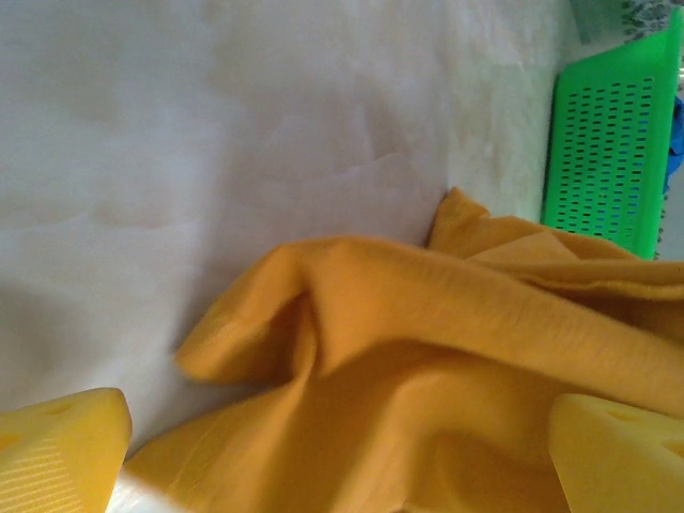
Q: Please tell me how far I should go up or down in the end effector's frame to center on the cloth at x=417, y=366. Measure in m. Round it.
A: 0.02 down
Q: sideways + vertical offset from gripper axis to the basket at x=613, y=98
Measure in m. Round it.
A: 0.25 right; 0.04 up
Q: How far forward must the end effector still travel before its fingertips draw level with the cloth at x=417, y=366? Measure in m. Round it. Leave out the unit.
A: 0.04
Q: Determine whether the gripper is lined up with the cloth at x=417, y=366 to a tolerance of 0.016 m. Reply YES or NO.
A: NO.
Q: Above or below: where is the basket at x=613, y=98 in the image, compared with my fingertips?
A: Above.
